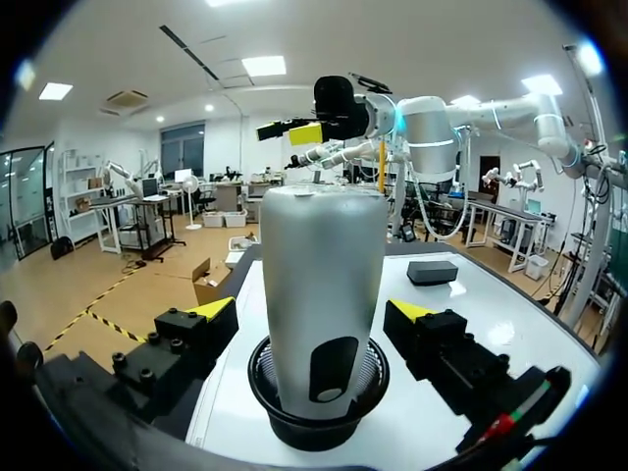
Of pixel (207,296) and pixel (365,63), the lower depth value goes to pixel (207,296).
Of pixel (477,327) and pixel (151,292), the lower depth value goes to pixel (477,327).
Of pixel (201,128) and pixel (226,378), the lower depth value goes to pixel (226,378).
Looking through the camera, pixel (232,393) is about 0.5 feet away.
